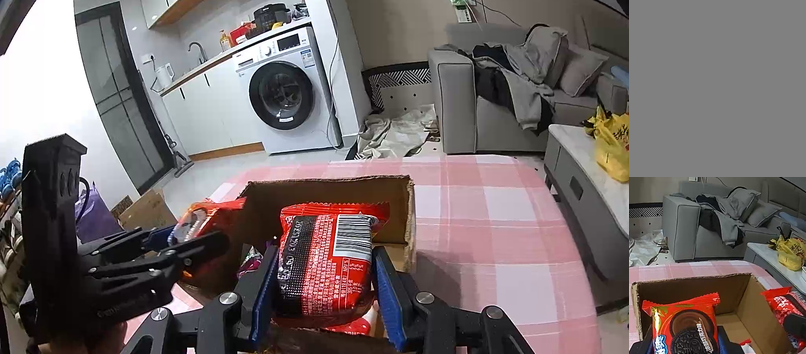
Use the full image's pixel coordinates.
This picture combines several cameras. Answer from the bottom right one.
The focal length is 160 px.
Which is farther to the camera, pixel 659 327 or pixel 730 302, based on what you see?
pixel 730 302

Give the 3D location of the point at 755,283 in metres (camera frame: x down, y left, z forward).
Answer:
(0.037, -0.085, 0.343)

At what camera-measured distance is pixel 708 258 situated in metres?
1.74

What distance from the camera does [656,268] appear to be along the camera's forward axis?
530mm

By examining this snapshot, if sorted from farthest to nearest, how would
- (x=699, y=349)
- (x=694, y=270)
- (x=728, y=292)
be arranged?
1. (x=694, y=270)
2. (x=728, y=292)
3. (x=699, y=349)

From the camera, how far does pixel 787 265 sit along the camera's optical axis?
1.26 metres

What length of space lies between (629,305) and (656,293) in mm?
138

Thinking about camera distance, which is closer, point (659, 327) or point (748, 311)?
point (659, 327)

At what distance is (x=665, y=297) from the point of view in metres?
0.29

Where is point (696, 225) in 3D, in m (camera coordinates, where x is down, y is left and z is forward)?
(-0.400, 0.192, 1.513)

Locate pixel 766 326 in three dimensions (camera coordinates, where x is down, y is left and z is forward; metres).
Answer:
(0.129, -0.114, 0.317)

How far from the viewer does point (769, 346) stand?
0.31 m

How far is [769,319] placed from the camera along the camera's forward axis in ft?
1.03

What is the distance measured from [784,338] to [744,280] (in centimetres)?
15.5

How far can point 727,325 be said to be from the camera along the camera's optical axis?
1.214 feet

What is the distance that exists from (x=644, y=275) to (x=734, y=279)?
30.9 centimetres

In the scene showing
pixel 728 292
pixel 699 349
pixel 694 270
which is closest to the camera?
pixel 699 349

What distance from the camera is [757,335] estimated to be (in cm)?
33.9

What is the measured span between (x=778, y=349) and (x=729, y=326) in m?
0.14

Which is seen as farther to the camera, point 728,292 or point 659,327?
point 728,292

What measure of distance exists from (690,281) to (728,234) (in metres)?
1.34

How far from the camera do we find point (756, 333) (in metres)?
0.34
